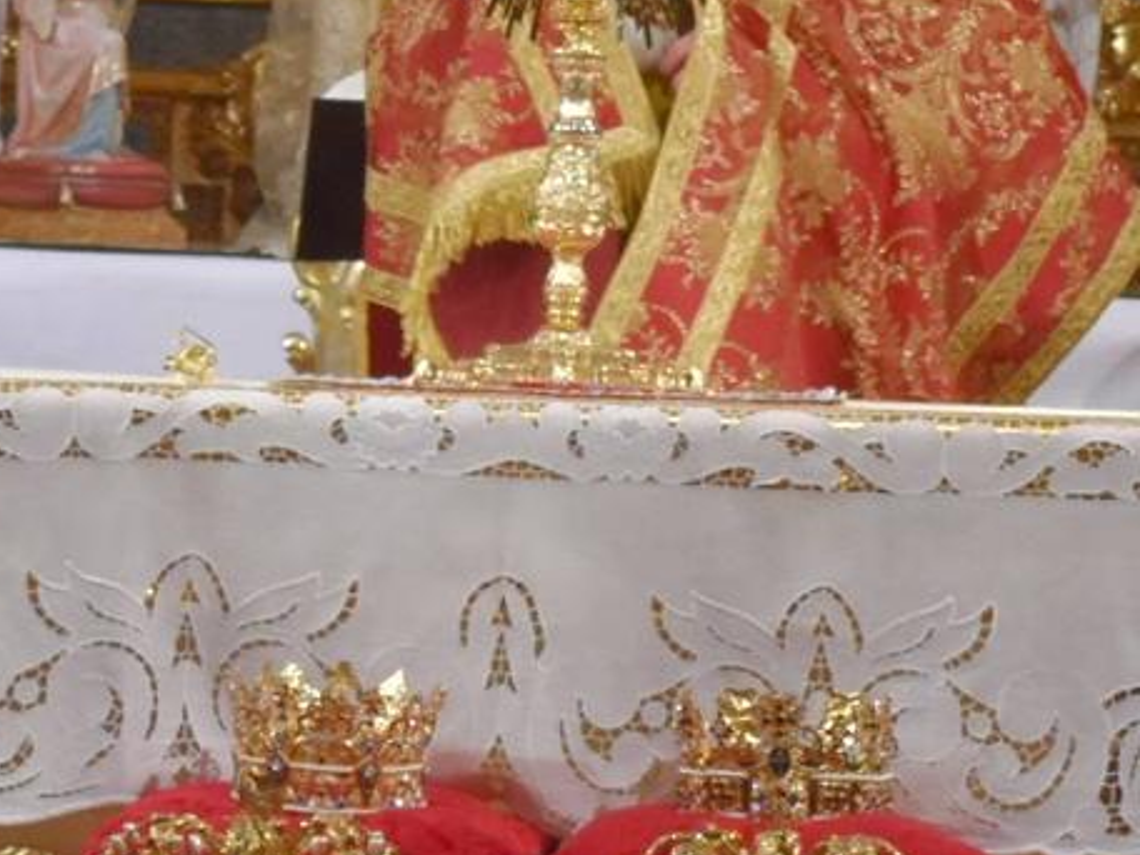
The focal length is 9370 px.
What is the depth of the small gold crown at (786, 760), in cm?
746.9
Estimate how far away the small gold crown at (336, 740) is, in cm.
730.9
